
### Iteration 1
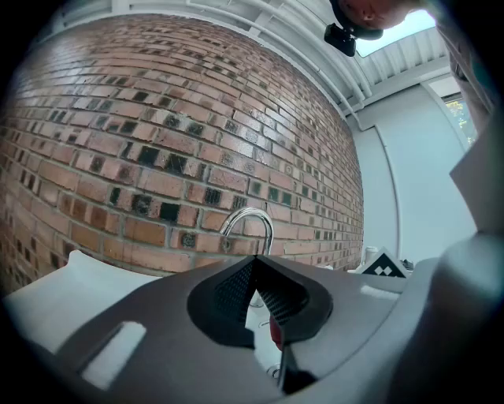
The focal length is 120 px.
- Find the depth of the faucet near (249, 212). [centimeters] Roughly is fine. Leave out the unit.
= 26

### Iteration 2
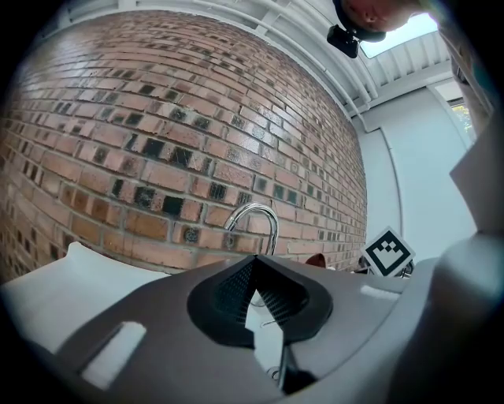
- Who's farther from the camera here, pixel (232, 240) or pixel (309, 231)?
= pixel (309, 231)
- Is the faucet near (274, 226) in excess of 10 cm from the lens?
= yes
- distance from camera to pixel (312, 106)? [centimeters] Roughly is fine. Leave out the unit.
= 62
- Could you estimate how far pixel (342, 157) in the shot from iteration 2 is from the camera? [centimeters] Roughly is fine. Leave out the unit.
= 74
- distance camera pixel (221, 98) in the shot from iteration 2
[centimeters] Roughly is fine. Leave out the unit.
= 32

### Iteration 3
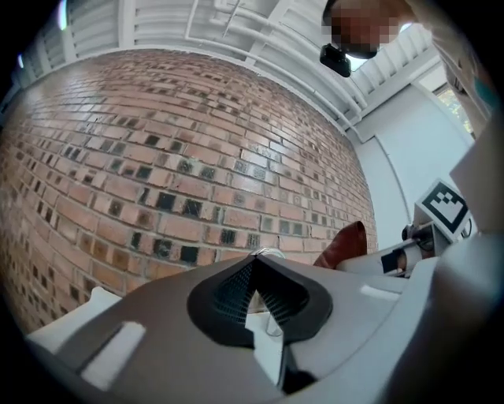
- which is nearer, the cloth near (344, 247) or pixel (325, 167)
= cloth near (344, 247)
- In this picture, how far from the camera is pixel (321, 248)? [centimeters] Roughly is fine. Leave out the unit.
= 48
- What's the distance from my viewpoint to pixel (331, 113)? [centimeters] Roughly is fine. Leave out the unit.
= 133
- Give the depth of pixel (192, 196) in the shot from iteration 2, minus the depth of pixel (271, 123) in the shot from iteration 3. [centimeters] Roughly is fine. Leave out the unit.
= -30
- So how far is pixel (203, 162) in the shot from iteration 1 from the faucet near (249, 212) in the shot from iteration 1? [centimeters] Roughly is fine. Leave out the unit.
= 19
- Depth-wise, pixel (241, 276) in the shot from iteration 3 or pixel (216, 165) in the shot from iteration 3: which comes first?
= pixel (241, 276) in the shot from iteration 3
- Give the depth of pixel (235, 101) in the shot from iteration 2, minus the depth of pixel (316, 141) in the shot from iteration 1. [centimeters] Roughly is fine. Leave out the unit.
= -27
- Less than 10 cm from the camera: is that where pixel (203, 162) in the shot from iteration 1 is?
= no
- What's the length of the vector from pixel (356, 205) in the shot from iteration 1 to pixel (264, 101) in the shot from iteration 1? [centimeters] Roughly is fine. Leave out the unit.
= 114
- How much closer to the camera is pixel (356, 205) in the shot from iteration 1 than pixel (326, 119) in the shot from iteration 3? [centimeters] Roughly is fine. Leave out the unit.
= 20
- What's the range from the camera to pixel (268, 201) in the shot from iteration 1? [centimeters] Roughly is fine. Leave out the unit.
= 40
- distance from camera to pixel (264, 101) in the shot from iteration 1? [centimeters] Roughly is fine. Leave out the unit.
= 44
